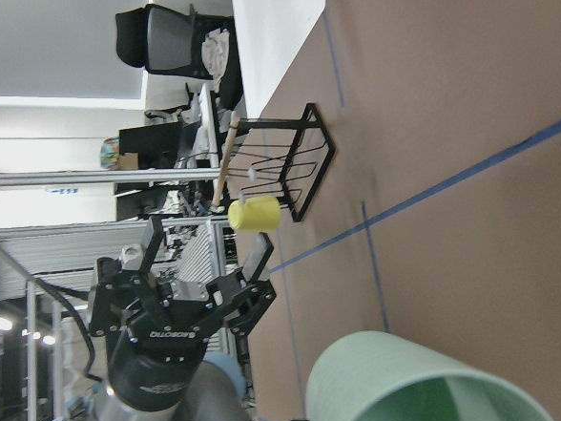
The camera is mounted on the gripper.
Relative to the camera, the point at 369,372 sits at a depth of 0.19 m.
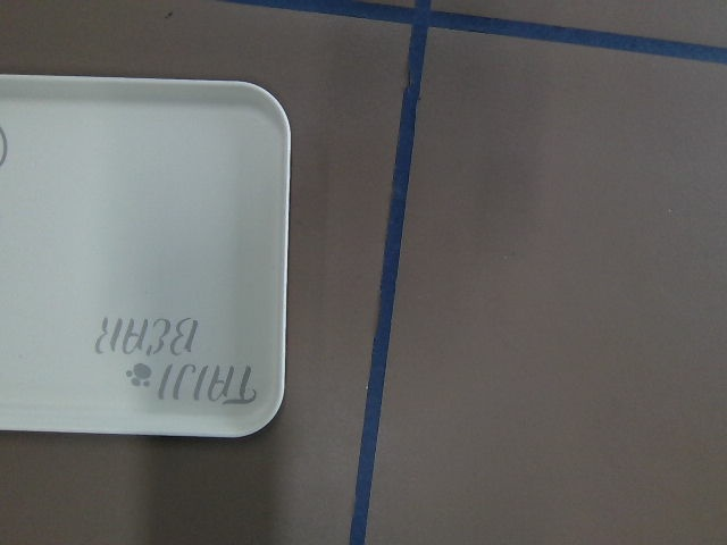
Relative to the camera, the point at 315,23 sits at a depth of 0.34 m.
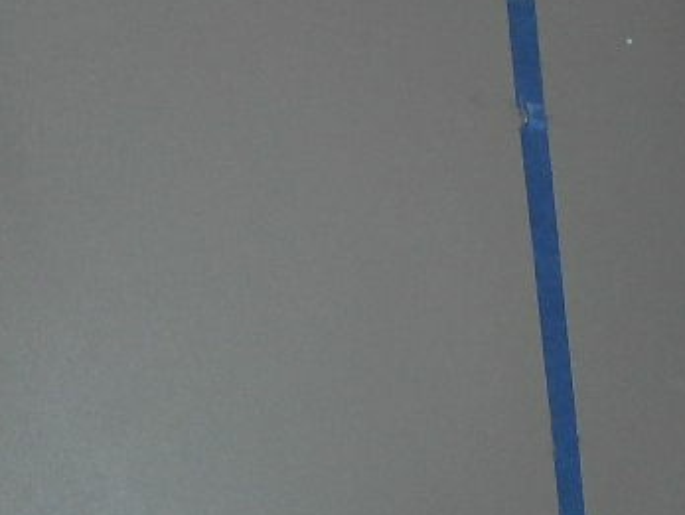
Relative to the camera, the point at 460,334 sits at a depth of 0.35 m.
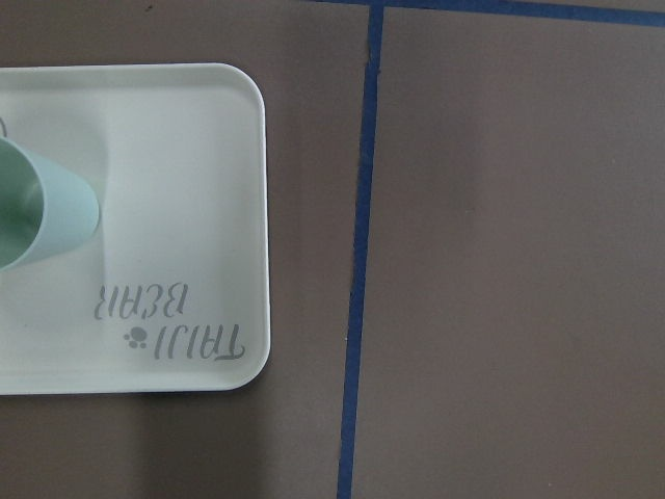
Relative to the camera, the point at 83,82 sits at a depth of 0.33 m.
